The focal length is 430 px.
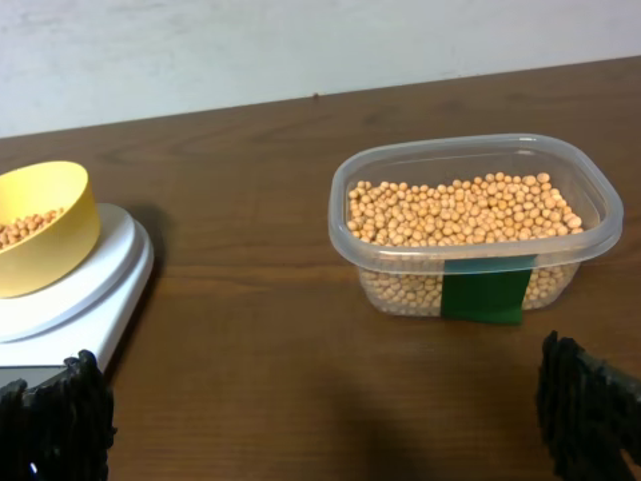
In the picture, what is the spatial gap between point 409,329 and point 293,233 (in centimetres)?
13.7

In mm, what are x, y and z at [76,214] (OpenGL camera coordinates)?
(-167, 18, -292)

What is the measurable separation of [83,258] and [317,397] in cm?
19.5

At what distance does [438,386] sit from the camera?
24.7cm

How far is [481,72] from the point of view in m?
0.554

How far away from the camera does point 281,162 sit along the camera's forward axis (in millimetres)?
464

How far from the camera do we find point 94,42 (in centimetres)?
54.1

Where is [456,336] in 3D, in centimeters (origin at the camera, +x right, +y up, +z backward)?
(8.4, -5.9, -27.1)

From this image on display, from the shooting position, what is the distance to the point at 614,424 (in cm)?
7.3

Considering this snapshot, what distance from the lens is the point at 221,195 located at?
0.430 metres

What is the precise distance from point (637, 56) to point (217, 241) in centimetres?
55.7

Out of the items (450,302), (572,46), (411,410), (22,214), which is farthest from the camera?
(572,46)

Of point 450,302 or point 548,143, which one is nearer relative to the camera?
point 450,302

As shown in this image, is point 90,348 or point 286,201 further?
point 286,201

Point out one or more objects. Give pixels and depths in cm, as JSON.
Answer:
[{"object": "bowl", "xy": [16, 261], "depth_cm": 26.6}]

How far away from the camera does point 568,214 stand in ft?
0.865

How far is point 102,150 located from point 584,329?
55.7 centimetres

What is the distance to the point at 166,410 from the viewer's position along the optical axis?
10.14 inches
